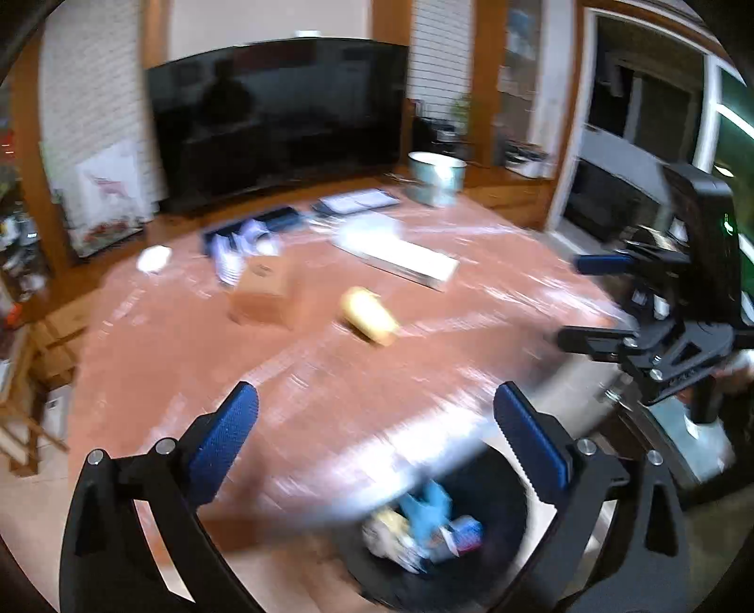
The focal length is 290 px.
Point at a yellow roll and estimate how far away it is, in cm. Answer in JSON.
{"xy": [370, 317], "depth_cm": 25.3}
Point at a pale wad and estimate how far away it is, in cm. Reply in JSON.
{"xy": [384, 531], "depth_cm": 33.3}
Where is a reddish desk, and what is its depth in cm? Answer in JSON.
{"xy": [330, 377], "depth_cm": 23.4}
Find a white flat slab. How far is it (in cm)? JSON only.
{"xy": [408, 260], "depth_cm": 33.3}
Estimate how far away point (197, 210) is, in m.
1.147
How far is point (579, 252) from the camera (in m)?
2.042
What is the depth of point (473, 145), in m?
1.823
